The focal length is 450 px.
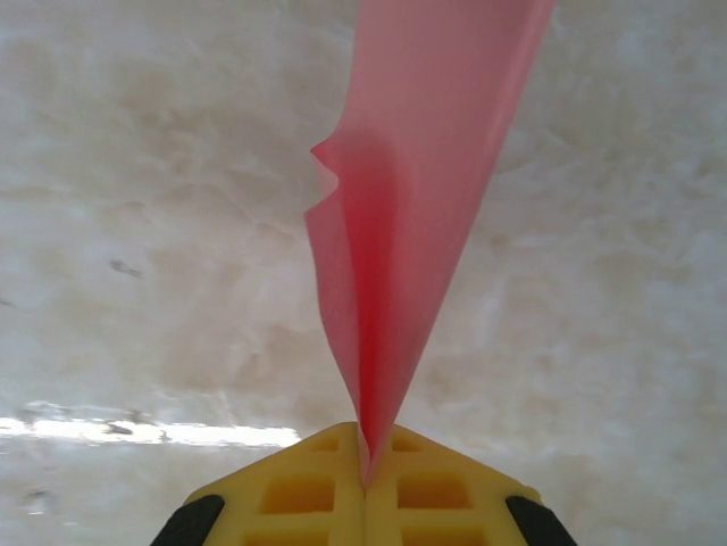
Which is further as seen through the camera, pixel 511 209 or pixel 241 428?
pixel 511 209

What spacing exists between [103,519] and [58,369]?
0.08 m

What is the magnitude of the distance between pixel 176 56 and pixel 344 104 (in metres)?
0.08

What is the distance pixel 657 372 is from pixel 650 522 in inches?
4.15

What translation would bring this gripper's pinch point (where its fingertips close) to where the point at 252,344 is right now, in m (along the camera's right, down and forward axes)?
(-0.056, -0.003, 0.128)

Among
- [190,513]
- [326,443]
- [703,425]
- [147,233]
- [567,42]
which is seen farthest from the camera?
[703,425]

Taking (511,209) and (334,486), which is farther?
(511,209)

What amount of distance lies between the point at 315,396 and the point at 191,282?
8.5cm

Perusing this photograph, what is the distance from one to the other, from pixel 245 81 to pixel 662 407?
0.32 meters

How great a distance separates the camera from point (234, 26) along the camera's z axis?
204 millimetres

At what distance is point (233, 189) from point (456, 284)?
12.6cm

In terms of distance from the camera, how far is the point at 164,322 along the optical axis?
0.690 ft

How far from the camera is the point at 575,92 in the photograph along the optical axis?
251 millimetres

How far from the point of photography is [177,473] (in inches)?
8.64

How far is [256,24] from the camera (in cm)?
20.6

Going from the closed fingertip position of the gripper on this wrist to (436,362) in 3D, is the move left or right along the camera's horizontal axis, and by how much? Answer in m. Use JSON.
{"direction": "right", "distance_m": 0.040}

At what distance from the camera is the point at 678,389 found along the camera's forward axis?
0.966ft

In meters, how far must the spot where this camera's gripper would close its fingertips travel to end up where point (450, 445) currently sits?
0.18

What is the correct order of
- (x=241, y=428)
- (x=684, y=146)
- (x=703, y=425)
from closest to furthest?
(x=241, y=428) → (x=684, y=146) → (x=703, y=425)

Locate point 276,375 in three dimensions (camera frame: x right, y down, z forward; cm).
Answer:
(-4.4, 5.0, 22.6)

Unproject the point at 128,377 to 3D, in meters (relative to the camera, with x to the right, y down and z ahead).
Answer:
(-0.111, 0.047, 0.209)

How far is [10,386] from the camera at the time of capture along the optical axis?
197 mm

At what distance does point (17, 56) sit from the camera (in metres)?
0.18

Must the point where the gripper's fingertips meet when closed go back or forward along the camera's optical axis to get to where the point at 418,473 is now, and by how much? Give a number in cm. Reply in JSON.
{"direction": "back", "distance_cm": 2.2}

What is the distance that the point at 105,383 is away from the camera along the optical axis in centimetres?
20.7

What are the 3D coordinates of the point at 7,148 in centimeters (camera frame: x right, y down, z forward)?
(-15.1, -5.5, 18.7)

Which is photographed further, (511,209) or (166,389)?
(511,209)
